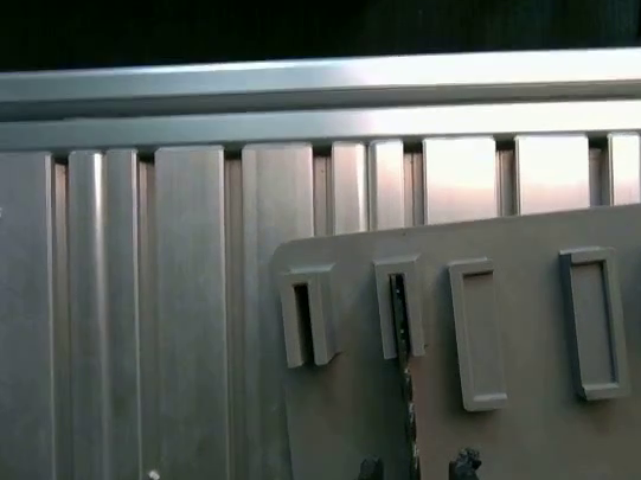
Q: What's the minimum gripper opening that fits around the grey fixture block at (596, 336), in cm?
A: It measures about 2.1 cm.
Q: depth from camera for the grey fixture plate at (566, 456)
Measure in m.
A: Approximately 0.195 m.
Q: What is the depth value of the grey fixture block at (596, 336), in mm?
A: I'd estimate 185 mm.
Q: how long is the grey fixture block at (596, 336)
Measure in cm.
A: My estimate is 5.9 cm.
